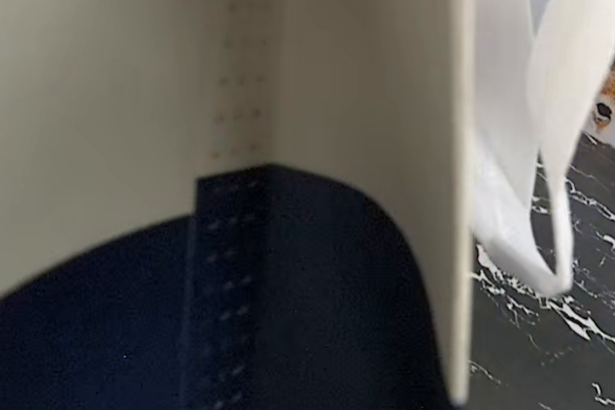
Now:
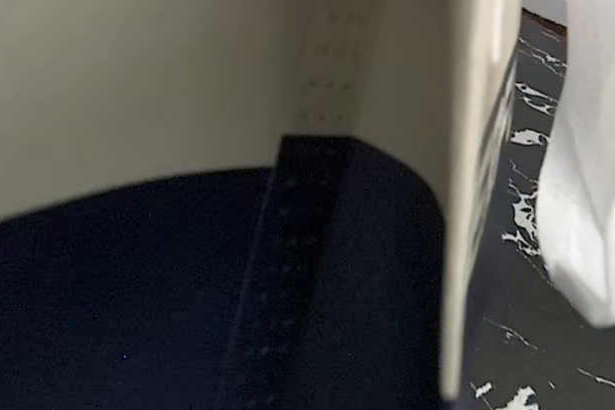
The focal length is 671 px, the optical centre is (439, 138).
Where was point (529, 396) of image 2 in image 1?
out of view
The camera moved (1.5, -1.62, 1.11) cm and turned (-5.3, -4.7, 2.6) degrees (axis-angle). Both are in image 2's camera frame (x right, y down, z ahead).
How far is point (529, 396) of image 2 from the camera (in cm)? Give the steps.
Same point in image 1: out of view, so can't triangulate
Depth: about 31.8 cm
